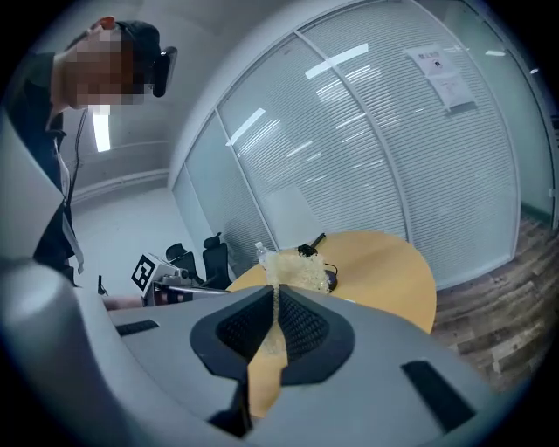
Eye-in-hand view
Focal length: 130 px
Input: Estimate, in the real 3D scene, the distance from the spot at (174, 206) to the spot at (300, 275).
Output: 3.565 meters
Input: Give the depth of the spot at (300, 153) relative to the camera.
Output: 0.932 meters
Input: distance camera the spot at (300, 275)
Output: 0.116 meters
Input: Which has the larger distance to the camera, the spot at (174, 206) or the spot at (203, 140)?
Output: the spot at (174, 206)
Input: How far from the camera would you say the spot at (323, 285) is?
Output: 0.118 meters
Input: I need to know: is the spot at (258, 321) nearer the camera than the spot at (207, 201) is?
Output: yes
